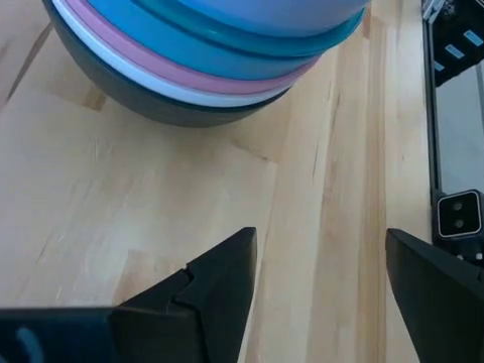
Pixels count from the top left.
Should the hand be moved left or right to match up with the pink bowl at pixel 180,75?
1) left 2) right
1
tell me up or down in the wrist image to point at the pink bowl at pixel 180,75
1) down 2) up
2
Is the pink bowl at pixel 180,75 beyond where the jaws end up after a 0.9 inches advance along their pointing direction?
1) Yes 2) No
1
